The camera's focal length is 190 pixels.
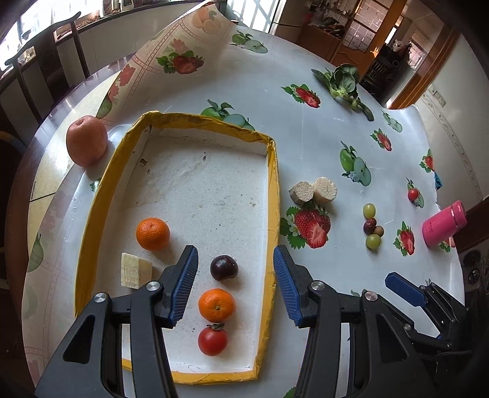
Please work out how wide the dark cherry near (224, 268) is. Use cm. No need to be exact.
3 cm
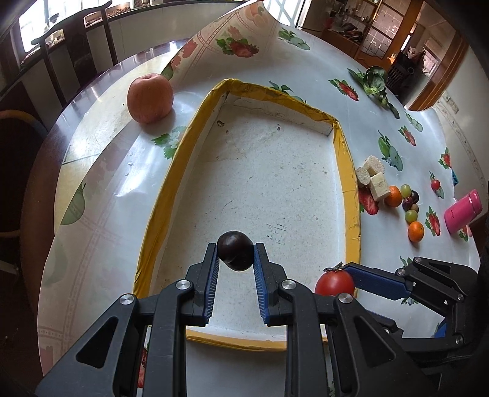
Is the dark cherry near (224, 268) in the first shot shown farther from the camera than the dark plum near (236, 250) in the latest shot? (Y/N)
Y
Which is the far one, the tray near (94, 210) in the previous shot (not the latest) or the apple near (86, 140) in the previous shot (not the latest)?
The apple
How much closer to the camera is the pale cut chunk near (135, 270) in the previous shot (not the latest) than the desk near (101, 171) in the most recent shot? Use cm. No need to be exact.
3 cm
